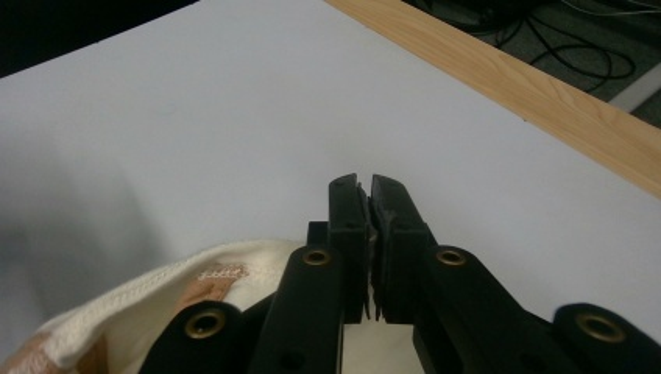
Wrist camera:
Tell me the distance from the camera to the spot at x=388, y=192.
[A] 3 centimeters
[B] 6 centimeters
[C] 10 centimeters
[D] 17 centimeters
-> [C] 10 centimeters
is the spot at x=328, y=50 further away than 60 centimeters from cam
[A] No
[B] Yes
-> [A] No
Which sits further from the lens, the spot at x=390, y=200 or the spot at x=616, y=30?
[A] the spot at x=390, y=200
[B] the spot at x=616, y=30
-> [B] the spot at x=616, y=30
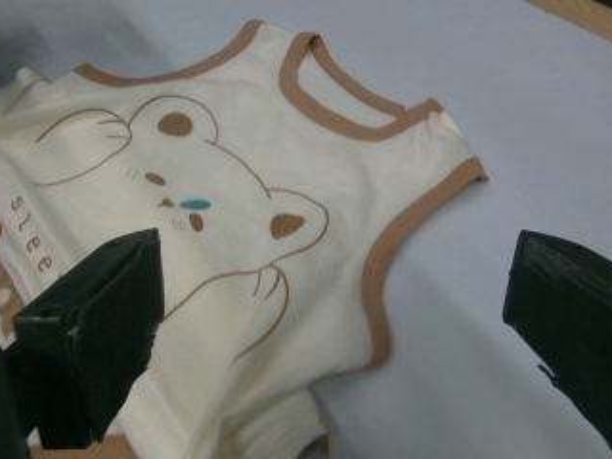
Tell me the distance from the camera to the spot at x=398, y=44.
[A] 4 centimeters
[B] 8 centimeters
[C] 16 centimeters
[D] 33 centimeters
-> [D] 33 centimeters
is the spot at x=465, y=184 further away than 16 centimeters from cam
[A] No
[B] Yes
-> [B] Yes
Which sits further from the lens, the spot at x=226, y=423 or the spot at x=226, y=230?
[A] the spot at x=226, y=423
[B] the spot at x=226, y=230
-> [B] the spot at x=226, y=230
